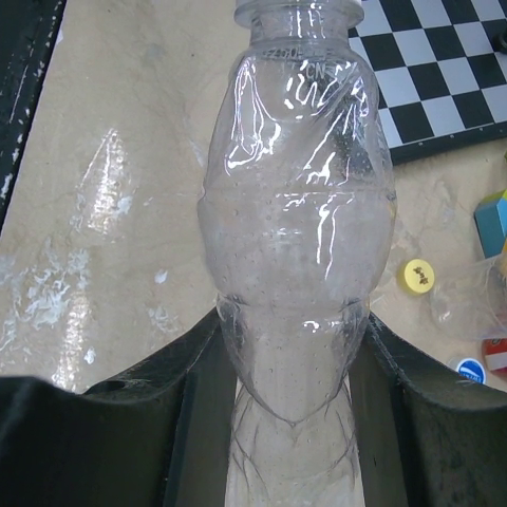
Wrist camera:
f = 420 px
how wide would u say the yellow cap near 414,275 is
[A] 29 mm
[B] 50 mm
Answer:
[A]
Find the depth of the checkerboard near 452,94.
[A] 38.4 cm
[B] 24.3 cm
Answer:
[A]
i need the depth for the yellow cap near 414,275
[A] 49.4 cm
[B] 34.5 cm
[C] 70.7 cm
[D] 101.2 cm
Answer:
[B]
